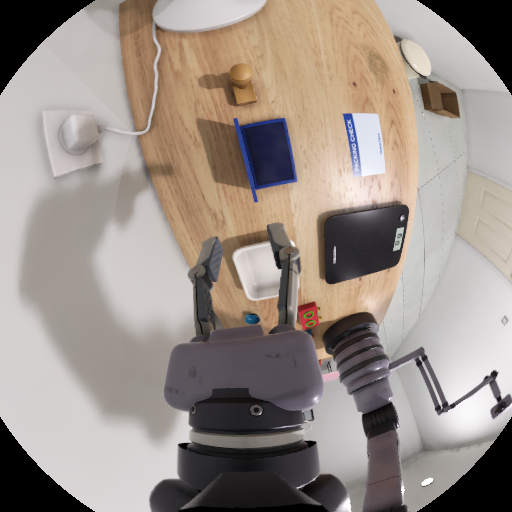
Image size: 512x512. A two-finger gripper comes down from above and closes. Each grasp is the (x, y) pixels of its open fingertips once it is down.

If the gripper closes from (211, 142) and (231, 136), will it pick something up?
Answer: No

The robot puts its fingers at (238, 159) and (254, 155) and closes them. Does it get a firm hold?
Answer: Yes

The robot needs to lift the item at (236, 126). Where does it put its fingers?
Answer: [[236, 161], [256, 157]]

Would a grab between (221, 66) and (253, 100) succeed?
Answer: Yes

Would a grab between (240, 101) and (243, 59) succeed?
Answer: Yes

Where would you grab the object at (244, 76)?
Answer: [[223, 81], [259, 78]]

